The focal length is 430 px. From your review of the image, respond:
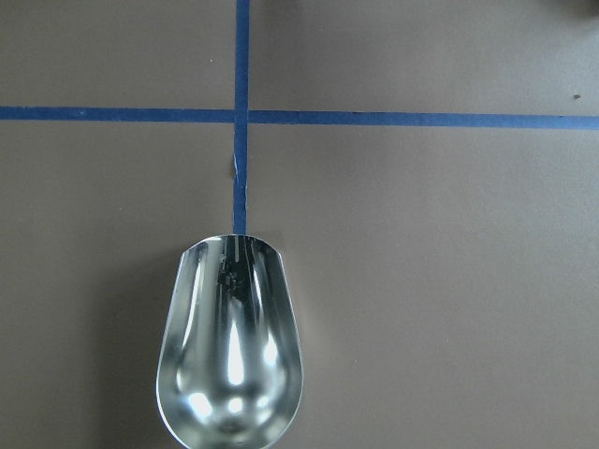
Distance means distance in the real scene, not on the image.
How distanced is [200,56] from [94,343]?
0.756 ft

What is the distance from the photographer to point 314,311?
1.087ft

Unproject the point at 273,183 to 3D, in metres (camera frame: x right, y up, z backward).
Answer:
(-0.020, 0.030, -0.328)

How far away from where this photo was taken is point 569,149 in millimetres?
335

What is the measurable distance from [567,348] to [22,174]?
1.434 ft

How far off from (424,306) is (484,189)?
0.332ft

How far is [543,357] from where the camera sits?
33.6 cm

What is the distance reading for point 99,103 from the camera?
32.3cm

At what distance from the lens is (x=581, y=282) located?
1.106 feet

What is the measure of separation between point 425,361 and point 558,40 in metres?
0.269

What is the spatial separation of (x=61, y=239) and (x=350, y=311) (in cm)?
22.4

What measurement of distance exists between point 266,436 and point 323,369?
0.211 ft

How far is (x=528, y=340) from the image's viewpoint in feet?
1.102

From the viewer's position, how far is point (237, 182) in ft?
1.074

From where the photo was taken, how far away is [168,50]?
0.325 m

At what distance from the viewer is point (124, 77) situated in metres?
0.324

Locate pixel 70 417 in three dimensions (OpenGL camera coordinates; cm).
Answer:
(-17.3, -14.7, -32.5)

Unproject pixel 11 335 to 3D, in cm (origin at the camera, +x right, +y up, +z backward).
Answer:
(-21.7, -8.4, -32.3)
